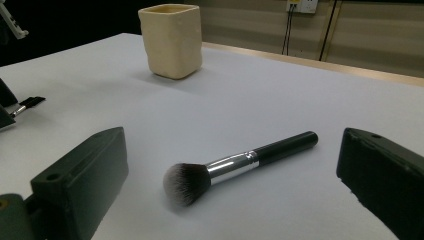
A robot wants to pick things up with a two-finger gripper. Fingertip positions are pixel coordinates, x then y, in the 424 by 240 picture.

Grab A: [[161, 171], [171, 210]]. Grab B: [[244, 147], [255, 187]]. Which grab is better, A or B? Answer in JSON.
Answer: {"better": "B", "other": "off_balance"}

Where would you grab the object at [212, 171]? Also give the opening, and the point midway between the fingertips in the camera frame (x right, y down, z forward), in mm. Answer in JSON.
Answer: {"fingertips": [[236, 151], [257, 183]], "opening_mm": 43, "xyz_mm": [34, 45, 209]}

